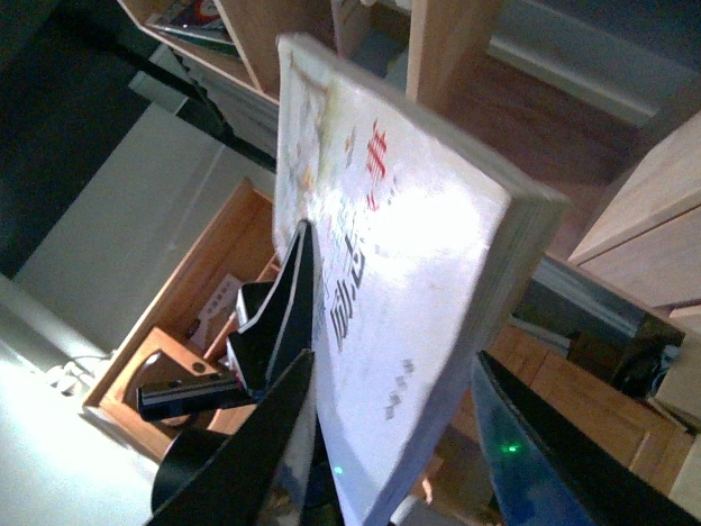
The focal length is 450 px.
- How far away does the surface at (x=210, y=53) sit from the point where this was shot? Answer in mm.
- Maybe 855 mm.
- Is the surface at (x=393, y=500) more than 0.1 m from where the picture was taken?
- yes
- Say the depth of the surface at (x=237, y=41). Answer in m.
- I'd say 0.727 m.
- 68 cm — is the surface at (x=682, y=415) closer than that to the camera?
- no
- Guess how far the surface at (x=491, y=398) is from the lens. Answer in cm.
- About 9.3 cm.
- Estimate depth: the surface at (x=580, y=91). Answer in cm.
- That's 87.2 cm.
